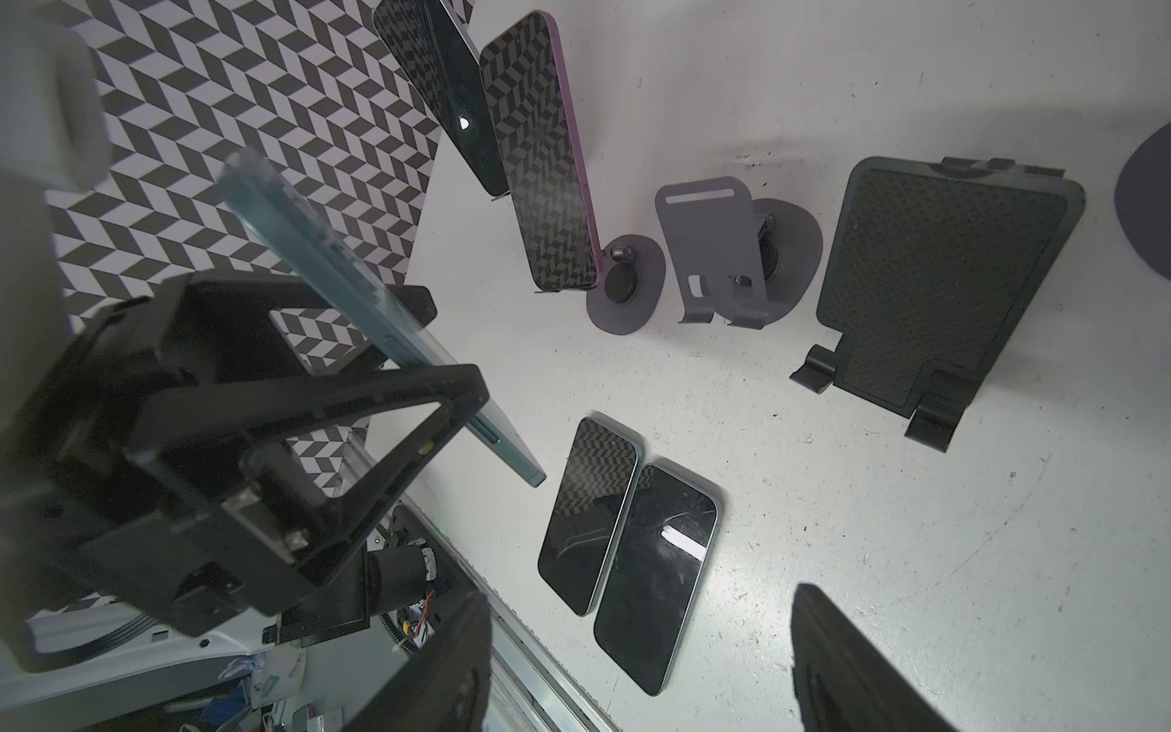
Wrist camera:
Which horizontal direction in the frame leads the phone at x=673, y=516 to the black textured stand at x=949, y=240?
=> right
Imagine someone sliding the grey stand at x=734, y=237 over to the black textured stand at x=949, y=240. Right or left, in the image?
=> right
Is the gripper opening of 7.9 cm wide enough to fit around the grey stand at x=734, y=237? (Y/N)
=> N
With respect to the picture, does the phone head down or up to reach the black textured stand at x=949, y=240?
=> up
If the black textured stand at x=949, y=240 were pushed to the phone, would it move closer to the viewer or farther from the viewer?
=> farther
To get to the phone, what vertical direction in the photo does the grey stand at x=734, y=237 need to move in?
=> down
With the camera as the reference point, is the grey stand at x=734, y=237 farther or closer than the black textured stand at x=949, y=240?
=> farther
